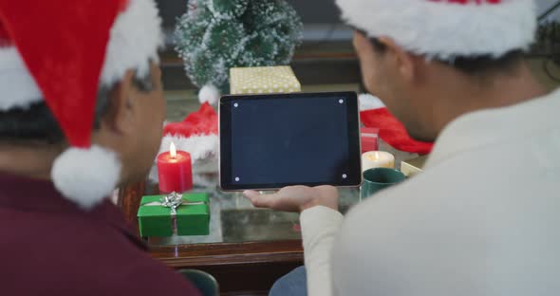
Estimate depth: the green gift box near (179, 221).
About 155.9 centimeters

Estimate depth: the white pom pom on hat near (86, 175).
About 111.7 centimeters

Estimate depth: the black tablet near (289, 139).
About 163.8 centimeters

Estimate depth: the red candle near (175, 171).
About 168.4 centimeters

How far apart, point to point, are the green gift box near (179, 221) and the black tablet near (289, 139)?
About 25.4 centimeters

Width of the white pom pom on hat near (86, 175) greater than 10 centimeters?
No

